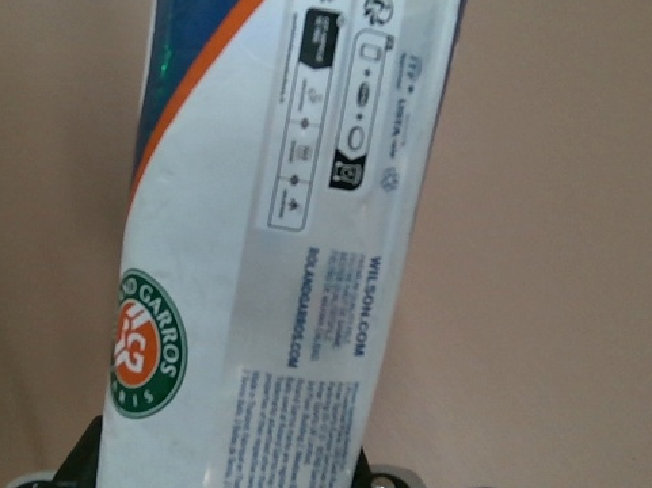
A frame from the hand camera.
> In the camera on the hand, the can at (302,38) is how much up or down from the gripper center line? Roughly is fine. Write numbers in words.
Up ten centimetres.
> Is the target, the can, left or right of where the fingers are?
Right.
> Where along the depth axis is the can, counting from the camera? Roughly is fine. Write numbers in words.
Nine centimetres.
